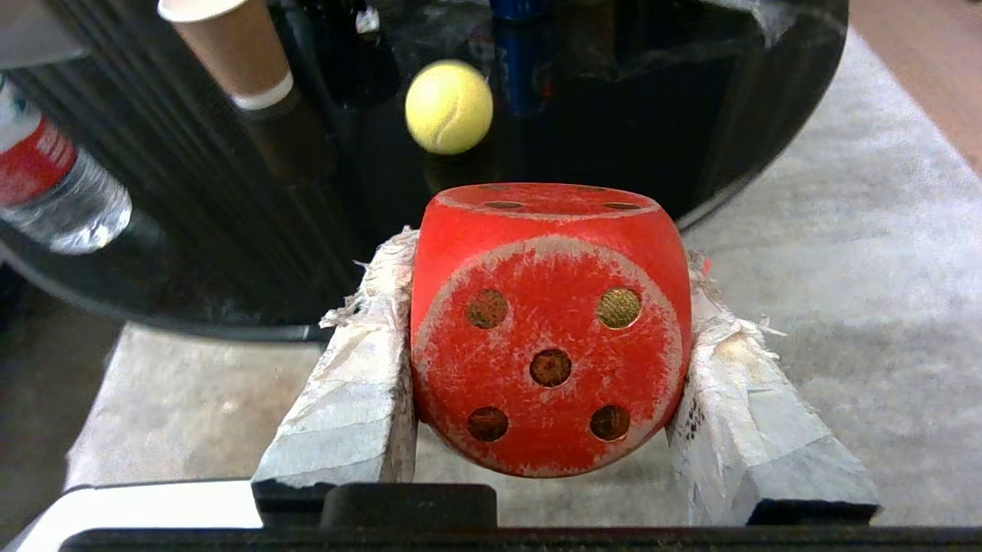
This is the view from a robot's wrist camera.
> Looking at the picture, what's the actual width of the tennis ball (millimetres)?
64 mm
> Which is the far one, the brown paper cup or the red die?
the brown paper cup
